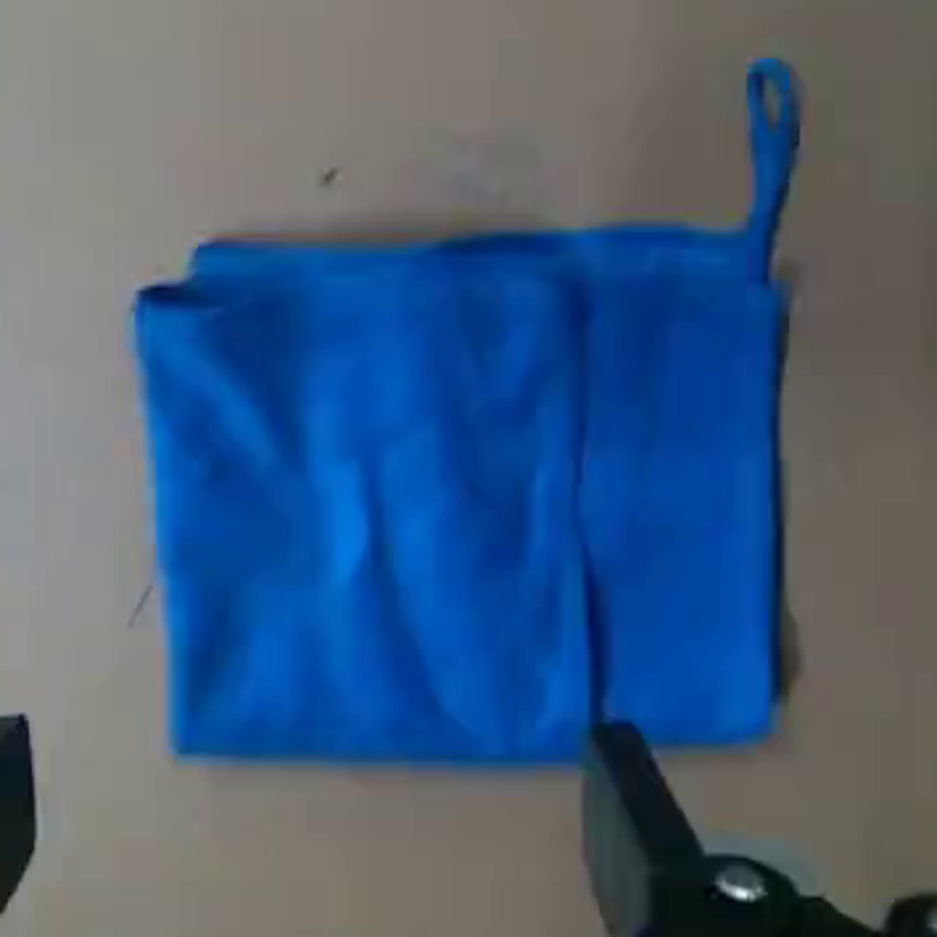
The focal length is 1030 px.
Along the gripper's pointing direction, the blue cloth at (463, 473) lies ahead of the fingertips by 4.8 inches.
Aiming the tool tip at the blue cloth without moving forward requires 1.3 inches to the right and 0.6 inches up.
